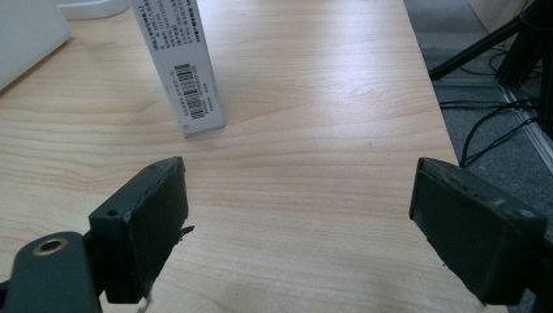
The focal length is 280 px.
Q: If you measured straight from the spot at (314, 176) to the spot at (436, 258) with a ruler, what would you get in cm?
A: 6.7 centimetres
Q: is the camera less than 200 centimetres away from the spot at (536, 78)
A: Yes
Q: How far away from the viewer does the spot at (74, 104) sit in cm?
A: 22.3 centimetres
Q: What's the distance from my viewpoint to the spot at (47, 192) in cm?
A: 16.4 centimetres
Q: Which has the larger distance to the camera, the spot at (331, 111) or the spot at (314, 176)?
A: The spot at (331, 111)
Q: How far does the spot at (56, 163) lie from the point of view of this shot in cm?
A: 17.9 centimetres
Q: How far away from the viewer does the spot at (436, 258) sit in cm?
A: 11.9 centimetres
